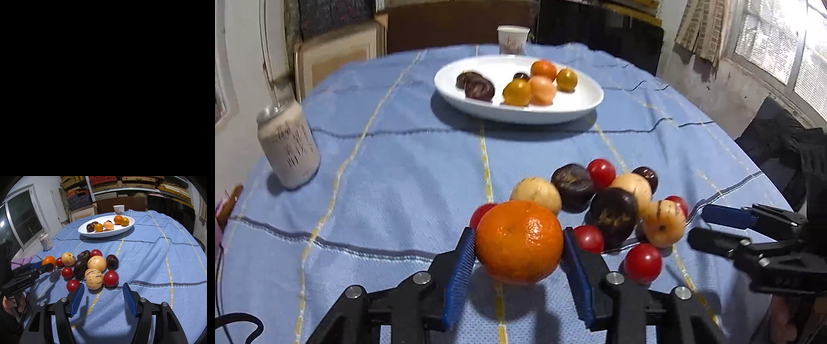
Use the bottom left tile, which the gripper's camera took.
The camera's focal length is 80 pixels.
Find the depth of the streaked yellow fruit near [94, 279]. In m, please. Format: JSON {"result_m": 0.132}
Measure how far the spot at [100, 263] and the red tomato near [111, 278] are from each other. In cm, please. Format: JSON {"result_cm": 4.2}
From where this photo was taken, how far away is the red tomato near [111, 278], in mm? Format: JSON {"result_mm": 138}
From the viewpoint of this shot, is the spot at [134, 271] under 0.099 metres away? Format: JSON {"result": false}
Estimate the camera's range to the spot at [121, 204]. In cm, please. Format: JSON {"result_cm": 100.3}
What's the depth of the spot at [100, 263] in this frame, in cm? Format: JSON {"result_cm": 16.5}
